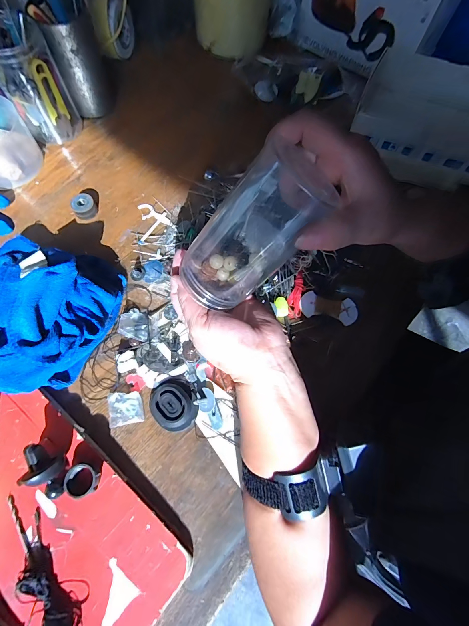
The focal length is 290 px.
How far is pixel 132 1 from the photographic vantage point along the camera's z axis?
45.9 centimetres

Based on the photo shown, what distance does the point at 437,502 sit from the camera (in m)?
0.203

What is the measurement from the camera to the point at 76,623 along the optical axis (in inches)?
9.06

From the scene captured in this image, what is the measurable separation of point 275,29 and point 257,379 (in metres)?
0.588

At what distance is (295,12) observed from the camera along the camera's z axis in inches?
18.51

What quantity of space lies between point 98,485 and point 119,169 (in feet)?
1.285

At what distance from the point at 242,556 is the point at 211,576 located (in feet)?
0.100

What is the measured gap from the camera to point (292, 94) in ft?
1.478

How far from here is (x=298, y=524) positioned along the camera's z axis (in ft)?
0.702

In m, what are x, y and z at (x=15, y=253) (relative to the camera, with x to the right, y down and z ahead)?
(-0.248, -0.067, 0.330)

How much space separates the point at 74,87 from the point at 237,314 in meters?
0.414

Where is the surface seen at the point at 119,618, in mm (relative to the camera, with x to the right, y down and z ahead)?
(-94, 247, 236)

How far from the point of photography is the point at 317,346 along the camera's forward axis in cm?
32.4

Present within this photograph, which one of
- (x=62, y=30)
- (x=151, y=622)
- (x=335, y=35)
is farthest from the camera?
(x=335, y=35)

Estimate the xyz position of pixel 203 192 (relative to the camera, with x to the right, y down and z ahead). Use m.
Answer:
(-0.043, -0.166, 0.401)

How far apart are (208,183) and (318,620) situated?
1.479ft

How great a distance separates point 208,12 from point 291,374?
554mm

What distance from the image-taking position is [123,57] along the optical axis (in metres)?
0.478

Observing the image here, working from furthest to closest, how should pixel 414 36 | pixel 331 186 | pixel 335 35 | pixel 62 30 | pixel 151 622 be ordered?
pixel 335 35 → pixel 414 36 → pixel 62 30 → pixel 151 622 → pixel 331 186

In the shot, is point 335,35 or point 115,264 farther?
point 335,35

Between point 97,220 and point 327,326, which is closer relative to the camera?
point 327,326

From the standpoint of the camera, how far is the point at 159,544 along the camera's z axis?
0.252 m

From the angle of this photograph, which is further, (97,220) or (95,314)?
(97,220)
